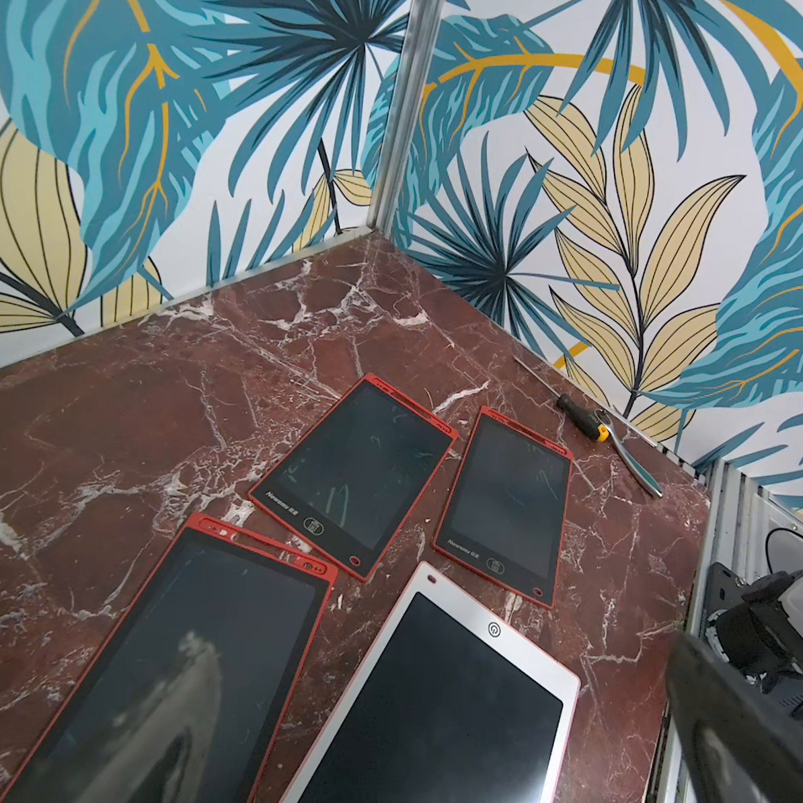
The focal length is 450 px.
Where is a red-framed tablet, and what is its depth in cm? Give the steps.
Location: (346, 485)
Opposite edges: (307, 432), (411, 508)
Size in pixels = sqrt((411 - 307)**2 + (508 - 432)**2) = 129 px
Actual size ~ 14.4 cm
Distance = focal length * actual size / size in pixels = 450 * 14.4 / 129 = 50.2 cm
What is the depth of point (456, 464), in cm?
56.2
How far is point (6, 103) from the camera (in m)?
0.364
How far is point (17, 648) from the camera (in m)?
0.324
